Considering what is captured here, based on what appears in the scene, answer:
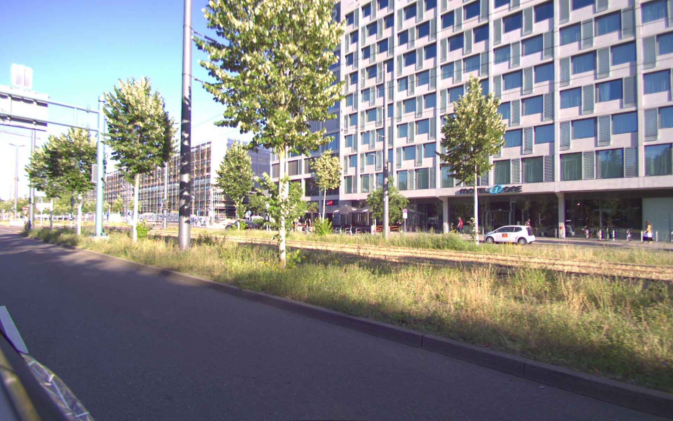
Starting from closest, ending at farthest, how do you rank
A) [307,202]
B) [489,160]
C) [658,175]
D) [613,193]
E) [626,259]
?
[626,259], [489,160], [658,175], [613,193], [307,202]

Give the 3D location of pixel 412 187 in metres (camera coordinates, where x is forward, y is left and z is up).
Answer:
(41.50, -9.66, 2.49)

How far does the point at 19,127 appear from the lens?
53.0 feet

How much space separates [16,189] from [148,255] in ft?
200

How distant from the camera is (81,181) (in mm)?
21184

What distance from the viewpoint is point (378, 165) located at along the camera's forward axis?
4522 centimetres

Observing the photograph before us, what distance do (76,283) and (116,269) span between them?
6.70ft

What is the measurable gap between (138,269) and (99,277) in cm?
115

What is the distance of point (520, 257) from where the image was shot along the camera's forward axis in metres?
12.4

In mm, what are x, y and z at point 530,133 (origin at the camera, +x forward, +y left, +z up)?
(33253, -18959, 7028)

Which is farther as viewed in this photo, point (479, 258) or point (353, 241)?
point (353, 241)

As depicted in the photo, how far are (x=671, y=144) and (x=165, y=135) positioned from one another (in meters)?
35.1

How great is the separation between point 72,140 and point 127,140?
979 centimetres

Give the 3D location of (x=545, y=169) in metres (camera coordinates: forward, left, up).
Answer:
(32.26, -19.76, 3.51)

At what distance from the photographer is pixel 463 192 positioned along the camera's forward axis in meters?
37.2

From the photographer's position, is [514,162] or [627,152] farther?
[514,162]

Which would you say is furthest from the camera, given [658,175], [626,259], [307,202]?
[307,202]

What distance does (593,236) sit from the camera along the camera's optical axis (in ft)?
105

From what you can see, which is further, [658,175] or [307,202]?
[307,202]

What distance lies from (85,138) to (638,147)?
131 ft

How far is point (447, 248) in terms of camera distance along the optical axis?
1483 centimetres

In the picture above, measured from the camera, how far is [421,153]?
4075 centimetres

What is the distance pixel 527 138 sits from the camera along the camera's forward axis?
109ft
